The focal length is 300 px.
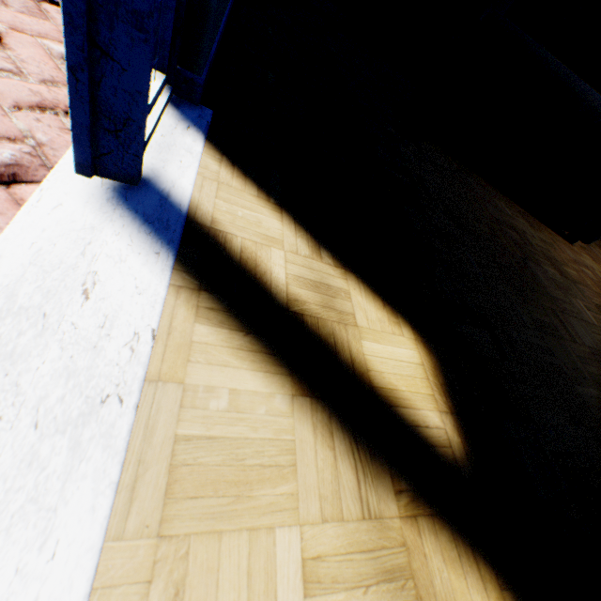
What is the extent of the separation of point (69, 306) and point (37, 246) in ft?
0.55

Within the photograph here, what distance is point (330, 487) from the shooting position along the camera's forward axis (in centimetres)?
64

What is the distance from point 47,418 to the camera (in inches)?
19.3

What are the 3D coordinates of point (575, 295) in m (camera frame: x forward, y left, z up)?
(2.34, -2.14, 0.04)

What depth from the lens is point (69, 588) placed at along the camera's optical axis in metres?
0.40

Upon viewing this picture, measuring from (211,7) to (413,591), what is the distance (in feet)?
5.86

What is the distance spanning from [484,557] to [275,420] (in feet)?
1.96

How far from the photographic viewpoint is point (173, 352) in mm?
651

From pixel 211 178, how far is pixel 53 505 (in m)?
0.97

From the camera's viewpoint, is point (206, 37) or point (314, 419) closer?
point (314, 419)

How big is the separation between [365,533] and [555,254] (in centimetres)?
332

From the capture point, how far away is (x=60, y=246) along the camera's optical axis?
666 mm

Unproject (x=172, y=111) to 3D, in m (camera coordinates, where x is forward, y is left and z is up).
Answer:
(1.20, 0.51, 0.75)

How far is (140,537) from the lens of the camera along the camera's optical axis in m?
0.46

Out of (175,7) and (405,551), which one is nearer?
(405,551)

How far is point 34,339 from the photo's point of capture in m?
0.54

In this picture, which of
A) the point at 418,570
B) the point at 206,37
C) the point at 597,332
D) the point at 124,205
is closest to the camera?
the point at 418,570

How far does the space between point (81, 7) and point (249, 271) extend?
62 centimetres

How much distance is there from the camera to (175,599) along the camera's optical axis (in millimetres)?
443

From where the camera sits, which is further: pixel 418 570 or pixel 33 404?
pixel 418 570

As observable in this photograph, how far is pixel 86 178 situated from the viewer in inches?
31.8

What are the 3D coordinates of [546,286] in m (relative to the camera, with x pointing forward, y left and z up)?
(2.13, -1.74, 0.10)

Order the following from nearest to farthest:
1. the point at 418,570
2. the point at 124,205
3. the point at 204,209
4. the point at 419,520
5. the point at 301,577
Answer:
the point at 301,577, the point at 418,570, the point at 419,520, the point at 124,205, the point at 204,209
